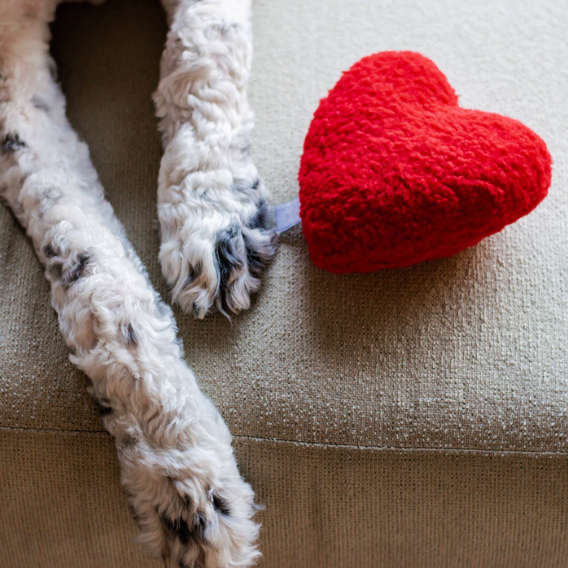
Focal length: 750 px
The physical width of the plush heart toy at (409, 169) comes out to 128 millimeters.
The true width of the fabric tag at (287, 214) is 16 millimeters.
